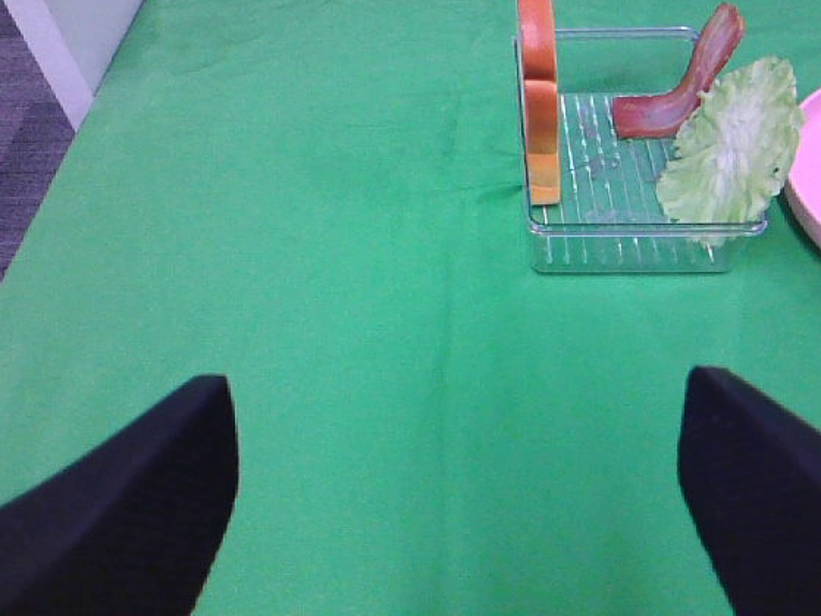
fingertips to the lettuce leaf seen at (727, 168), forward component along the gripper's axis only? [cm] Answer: 32.5 centimetres
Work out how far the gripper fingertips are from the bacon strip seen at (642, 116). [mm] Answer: 446 millimetres
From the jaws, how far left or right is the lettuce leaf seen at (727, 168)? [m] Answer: right: 0.171 metres
